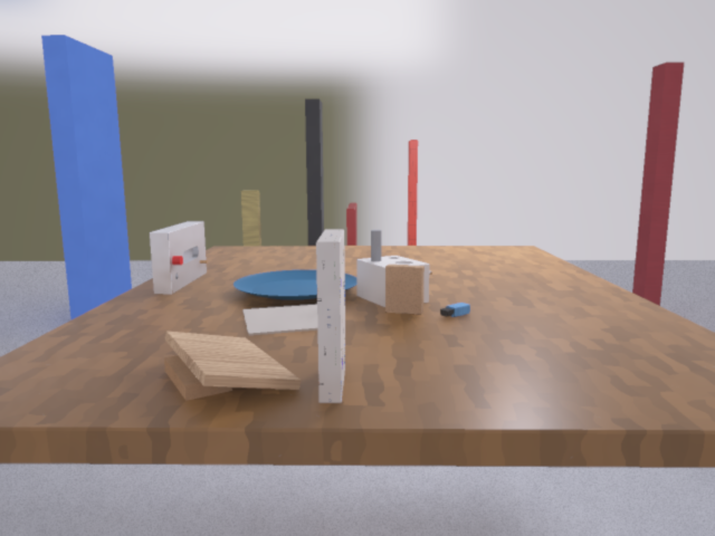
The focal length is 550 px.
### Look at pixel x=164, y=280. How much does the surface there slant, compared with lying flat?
90°

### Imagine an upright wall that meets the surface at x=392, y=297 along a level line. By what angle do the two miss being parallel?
0°

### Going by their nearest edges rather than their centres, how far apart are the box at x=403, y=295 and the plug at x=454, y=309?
24 mm

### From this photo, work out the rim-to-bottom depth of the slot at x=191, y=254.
10 mm

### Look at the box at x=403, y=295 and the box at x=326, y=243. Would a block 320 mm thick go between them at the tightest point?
no

